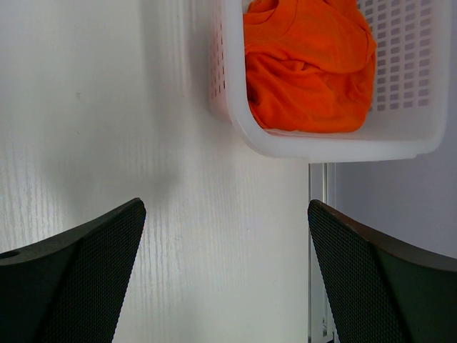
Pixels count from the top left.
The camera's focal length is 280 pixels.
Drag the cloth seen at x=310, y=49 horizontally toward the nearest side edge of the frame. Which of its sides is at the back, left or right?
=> left
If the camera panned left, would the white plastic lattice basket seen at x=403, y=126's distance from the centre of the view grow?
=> yes
